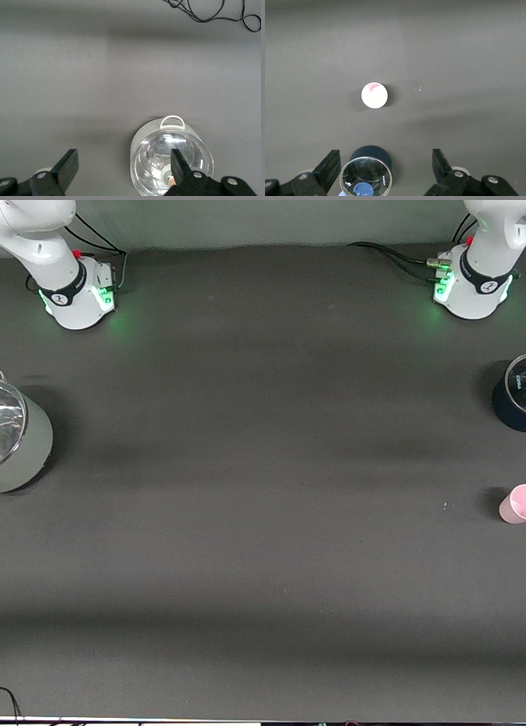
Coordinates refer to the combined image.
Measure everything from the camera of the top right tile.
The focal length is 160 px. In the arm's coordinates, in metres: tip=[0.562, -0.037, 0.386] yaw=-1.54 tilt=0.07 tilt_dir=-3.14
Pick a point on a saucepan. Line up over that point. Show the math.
Saucepan: at (370, 175)
Where the gripper would land: (394, 100)
Error right in the image: about -0.082 m
Error up in the image: about -0.245 m
Image right, in the arm's axes = (cos(yaw), sin(yaw)) = (cos(-1.54), sin(-1.54)) = (0.031, -1.000)
Image up, in the arm's axes = (-sin(yaw), cos(yaw)) = (1.000, 0.031)
Move = error right * image right + error up * image up = -0.082 * (0.031, -1.000) + (-0.245) * (1.000, 0.031) = (-0.248, 0.074) m
Target = tip + move = (0.562, -0.037) + (-0.248, 0.074) = (0.314, 0.037) m
Length of the move = sqrt((-0.248)^2 + 0.074^2) = 0.259 m
Lined up before moving (within 0.02 m)? 0.259 >= 0.02, so no
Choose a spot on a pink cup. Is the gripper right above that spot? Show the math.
Pink cup: at (374, 95)
Where the gripper would land: (394, 100)
Error right in the image: about -0.056 m
Error up in the image: about 0.027 m
Image right, in the arm's axes = (cos(yaw), sin(yaw)) = (cos(-1.54), sin(-1.54)) = (0.031, -1.000)
Image up, in the arm's axes = (-sin(yaw), cos(yaw)) = (1.000, 0.031)
Move = error right * image right + error up * image up = -0.056 * (0.031, -1.000) + 0.027 * (1.000, 0.031) = (0.025, 0.057) m
Target = tip + move = (0.562, -0.037) + (0.025, 0.057) = (0.587, 0.020) m
Length of the move = sqrt(0.025^2 + 0.057^2) = 0.062 m
Lined up (within 0.02 m)? 0.062 >= 0.02, so no
